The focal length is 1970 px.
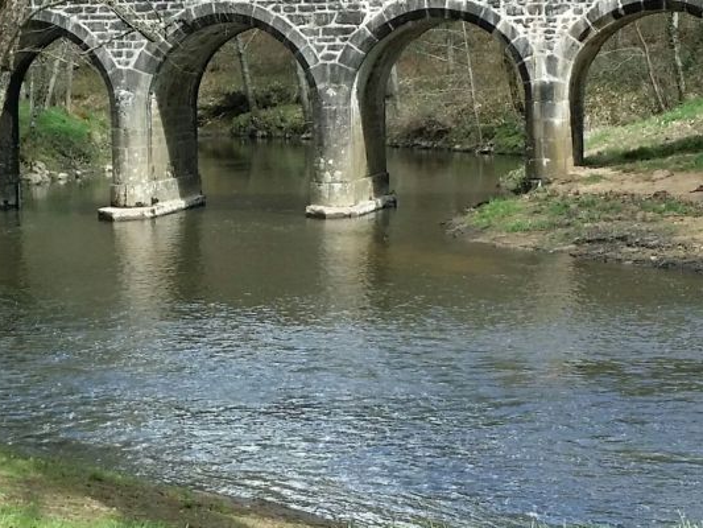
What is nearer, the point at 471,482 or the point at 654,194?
the point at 471,482

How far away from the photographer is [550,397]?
55.5 feet

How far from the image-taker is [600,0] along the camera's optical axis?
3297 centimetres

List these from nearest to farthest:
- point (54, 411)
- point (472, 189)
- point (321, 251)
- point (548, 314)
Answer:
1. point (54, 411)
2. point (548, 314)
3. point (321, 251)
4. point (472, 189)

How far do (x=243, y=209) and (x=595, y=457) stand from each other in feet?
73.8

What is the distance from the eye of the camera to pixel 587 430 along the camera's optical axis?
1550cm

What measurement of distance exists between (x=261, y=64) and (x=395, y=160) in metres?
11.7

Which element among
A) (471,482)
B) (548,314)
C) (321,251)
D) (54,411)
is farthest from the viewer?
(321,251)

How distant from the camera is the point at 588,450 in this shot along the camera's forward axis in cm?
1476

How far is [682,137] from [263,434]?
28.3 meters

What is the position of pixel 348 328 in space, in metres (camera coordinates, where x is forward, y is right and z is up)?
(21.23, -0.04, -0.68)

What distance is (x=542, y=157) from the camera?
113ft

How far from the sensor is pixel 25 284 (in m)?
25.6

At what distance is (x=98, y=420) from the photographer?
1587 cm

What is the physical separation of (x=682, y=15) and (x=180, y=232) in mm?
24900

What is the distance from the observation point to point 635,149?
41.9 meters

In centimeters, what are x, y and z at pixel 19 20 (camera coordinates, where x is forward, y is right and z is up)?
(1022, -174, 128)

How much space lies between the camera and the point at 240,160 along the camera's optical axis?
5057cm

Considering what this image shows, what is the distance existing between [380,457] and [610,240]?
48.3 feet

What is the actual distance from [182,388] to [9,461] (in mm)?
3827

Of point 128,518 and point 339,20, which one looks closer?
point 128,518

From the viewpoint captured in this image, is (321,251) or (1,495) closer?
(1,495)

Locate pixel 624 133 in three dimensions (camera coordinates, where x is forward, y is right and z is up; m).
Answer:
(47.65, 6.39, 3.07)
